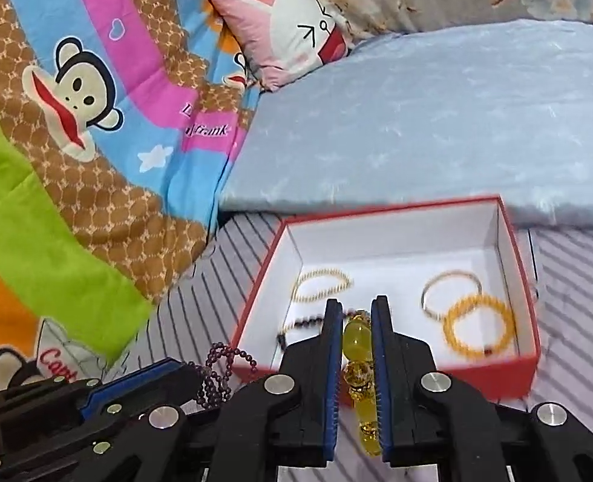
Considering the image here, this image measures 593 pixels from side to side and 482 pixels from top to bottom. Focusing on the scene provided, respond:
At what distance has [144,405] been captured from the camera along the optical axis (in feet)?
0.465

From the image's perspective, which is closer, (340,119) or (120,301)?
(120,301)

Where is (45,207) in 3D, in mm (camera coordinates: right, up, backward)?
(-331, 36, -407)

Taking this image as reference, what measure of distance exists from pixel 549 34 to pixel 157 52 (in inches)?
37.56

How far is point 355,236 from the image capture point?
39.3 centimetres

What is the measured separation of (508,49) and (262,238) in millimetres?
749

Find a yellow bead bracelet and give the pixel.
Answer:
(359, 372)

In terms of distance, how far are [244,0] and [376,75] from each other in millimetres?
411

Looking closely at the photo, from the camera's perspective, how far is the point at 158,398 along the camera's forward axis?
0.148 meters

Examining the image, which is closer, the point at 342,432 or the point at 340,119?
the point at 342,432

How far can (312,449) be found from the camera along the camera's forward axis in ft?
0.220

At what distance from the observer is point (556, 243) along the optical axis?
1.052 ft

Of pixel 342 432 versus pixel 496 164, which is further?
pixel 496 164

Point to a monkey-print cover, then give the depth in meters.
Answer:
(54,54), 0.458 meters

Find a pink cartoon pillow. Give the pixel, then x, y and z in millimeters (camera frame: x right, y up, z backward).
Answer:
[290, 27], at (-35, 558, -879)

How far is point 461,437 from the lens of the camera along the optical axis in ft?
0.197

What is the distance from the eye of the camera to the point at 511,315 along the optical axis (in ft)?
0.923

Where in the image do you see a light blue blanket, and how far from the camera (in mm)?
(538, 121), 449 mm

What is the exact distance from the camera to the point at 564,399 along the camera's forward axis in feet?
0.689

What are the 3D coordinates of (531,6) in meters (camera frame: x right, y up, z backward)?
(0.629, 0.655, -0.739)

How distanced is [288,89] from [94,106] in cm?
50.3
